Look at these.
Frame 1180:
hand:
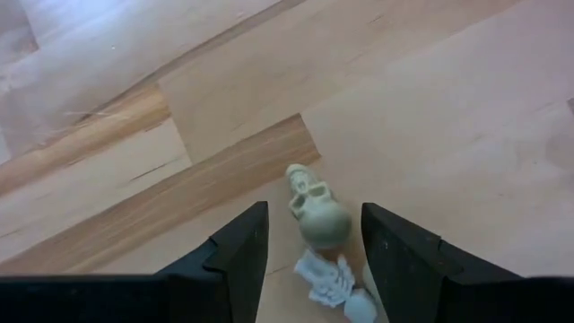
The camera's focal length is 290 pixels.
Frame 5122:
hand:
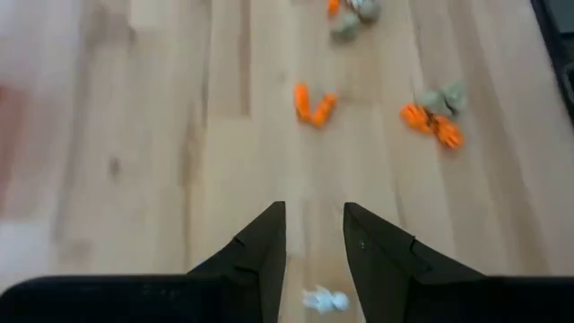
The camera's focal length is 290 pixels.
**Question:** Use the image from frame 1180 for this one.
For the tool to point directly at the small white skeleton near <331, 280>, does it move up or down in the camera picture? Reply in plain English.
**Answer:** For the jaws to point directly at the small white skeleton near <331, 280>, the camera frame direction is down.

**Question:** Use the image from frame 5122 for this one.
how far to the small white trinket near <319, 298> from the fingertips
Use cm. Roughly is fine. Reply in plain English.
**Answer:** Straight-line range from the fingertips to the small white trinket near <319, 298>: 15 cm.

